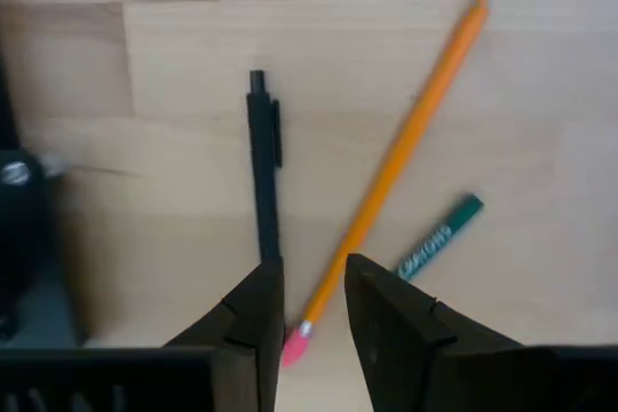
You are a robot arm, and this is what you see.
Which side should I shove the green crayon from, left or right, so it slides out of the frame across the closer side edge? left
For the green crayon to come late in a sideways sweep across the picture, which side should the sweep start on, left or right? left
